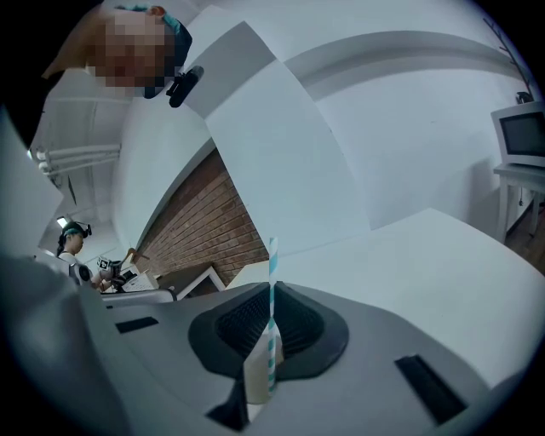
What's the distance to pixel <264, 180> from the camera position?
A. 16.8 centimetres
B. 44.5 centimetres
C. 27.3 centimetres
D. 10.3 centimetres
B

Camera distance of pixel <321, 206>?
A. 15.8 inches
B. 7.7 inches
A

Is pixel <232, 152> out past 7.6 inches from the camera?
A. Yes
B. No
A

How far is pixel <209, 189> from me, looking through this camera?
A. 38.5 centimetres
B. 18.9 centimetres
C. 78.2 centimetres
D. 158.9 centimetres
C

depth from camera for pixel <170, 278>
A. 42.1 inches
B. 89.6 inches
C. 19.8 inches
A

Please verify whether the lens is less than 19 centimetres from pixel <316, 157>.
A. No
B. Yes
A

